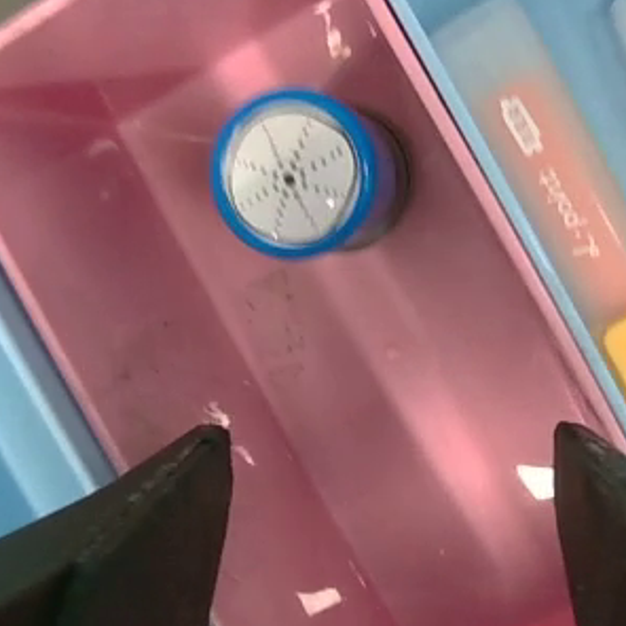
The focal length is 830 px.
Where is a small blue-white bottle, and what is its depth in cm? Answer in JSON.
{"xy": [299, 176], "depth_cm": 13.1}
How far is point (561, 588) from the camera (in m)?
0.203
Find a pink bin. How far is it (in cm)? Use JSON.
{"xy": [434, 527], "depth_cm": 20.4}
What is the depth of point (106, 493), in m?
0.109
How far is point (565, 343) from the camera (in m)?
0.126
